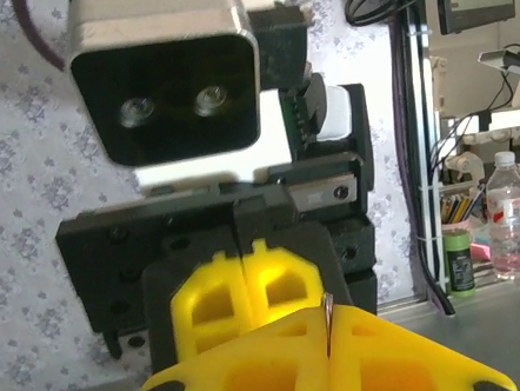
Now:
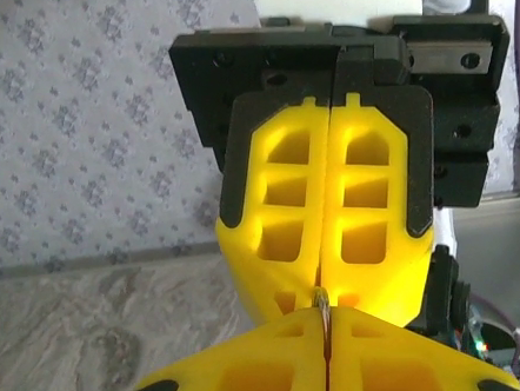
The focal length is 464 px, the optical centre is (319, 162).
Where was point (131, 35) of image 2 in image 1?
[23, 168]
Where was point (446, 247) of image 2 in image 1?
hidden
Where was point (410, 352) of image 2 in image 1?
on the gripper
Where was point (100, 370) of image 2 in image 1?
out of view
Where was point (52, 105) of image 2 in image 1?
out of view
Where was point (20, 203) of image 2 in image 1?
out of view
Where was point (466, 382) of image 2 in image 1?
on the gripper
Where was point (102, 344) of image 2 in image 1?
out of view
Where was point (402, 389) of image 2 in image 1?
on the gripper
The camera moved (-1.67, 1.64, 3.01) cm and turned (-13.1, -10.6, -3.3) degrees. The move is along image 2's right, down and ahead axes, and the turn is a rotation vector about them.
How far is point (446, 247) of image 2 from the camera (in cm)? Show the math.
Same point in image 1: hidden, so can't triangulate
Depth: about 41.3 cm
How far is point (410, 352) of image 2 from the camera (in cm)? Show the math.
Same point in image 1: it moves with the camera, so can't triangulate
Depth: about 7.2 cm
